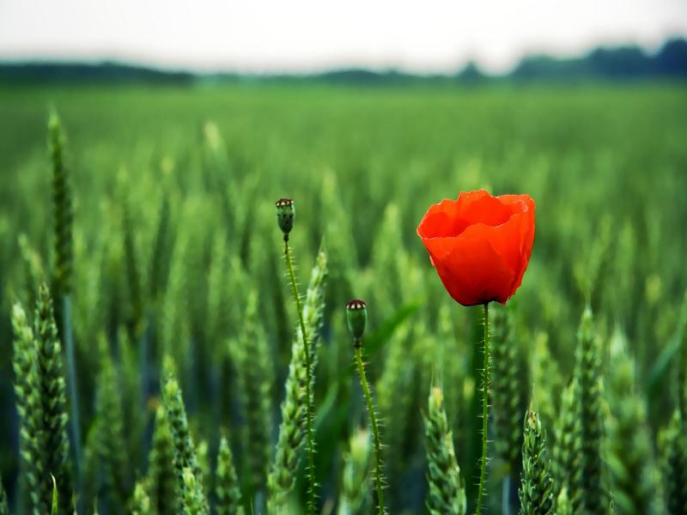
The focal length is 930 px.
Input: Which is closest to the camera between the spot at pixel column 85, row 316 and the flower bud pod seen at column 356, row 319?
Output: the flower bud pod seen at column 356, row 319
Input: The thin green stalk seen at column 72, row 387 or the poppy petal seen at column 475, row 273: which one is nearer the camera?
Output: Going with the poppy petal.
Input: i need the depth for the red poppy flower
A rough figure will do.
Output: Looks like 36 cm.
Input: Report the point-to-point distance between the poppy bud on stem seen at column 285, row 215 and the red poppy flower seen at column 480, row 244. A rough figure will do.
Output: I get 8 cm.
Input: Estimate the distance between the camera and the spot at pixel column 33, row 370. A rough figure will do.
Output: 39 cm or so.
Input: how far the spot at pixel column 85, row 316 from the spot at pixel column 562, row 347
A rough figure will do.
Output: Best guess: 35 cm.
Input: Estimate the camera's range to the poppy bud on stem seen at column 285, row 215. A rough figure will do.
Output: Looks like 35 cm.
